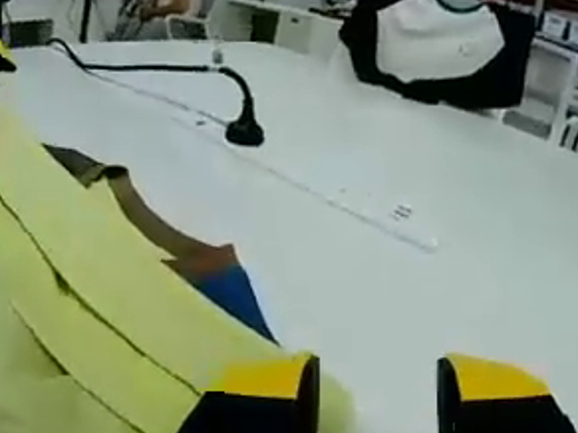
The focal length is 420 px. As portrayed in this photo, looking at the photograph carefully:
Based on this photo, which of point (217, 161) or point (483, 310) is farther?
point (217, 161)

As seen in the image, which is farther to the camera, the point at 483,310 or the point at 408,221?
the point at 408,221

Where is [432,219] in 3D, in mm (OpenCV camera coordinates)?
(114, 3, 324)

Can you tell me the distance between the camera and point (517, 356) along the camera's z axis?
7.57 inches

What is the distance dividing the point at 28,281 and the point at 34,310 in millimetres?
23

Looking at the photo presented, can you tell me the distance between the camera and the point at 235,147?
1.264 feet

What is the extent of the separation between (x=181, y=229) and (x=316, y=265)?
0.278 feet

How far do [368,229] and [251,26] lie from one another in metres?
4.155

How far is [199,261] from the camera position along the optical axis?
21.8 centimetres

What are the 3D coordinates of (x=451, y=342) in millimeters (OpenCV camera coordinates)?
(82, 68, 201)

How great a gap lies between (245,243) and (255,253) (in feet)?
0.037

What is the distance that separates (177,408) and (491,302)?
192 mm

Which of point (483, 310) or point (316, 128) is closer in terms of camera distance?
point (483, 310)

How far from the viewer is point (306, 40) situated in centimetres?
326.3

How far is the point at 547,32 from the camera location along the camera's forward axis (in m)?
3.638

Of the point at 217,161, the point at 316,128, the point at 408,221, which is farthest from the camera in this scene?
the point at 316,128

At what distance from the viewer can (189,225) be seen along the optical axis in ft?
0.851

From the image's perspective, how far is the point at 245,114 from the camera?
384 mm

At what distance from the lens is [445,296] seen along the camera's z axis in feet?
0.773

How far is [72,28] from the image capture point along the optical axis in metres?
1.784

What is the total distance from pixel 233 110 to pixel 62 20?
6.136ft

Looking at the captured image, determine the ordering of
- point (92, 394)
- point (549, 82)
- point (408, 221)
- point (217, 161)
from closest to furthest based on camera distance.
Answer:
point (92, 394), point (408, 221), point (217, 161), point (549, 82)

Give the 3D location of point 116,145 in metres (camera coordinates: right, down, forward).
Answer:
(-0.152, -0.056, 0.339)
